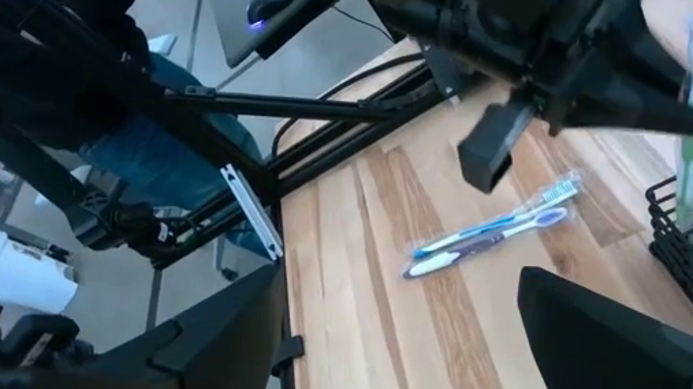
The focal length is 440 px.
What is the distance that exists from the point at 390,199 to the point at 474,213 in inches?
4.78

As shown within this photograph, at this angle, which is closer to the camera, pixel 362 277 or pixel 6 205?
pixel 362 277

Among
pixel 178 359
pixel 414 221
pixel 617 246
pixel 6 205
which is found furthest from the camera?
pixel 6 205

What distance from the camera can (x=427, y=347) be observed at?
1.463 ft

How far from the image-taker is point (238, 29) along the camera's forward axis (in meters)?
0.963

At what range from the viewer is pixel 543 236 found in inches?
17.11

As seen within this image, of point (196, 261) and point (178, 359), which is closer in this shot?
point (178, 359)

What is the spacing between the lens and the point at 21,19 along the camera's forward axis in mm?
459

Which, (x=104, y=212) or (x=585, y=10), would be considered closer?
(x=585, y=10)

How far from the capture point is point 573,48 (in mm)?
240

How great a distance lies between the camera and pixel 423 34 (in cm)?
27.7

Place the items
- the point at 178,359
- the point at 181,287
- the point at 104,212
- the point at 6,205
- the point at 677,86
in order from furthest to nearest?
1. the point at 6,205
2. the point at 181,287
3. the point at 104,212
4. the point at 677,86
5. the point at 178,359

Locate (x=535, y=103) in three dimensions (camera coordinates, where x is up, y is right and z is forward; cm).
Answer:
(5.1, 10.5, 24.5)

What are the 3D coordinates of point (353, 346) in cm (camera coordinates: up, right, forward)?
(-17.2, 0.8, 49.6)

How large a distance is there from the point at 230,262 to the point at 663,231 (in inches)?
73.95

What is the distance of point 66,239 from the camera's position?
10.327 feet

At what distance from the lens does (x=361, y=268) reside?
54.7cm

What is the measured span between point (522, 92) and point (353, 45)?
6.677 feet

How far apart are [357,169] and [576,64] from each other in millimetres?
424

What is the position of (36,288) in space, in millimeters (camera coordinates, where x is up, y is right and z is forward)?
(-560, -1837, 2644)

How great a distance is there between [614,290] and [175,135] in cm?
52.7

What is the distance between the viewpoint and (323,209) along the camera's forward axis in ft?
2.099

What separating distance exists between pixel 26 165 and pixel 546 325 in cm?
74.9
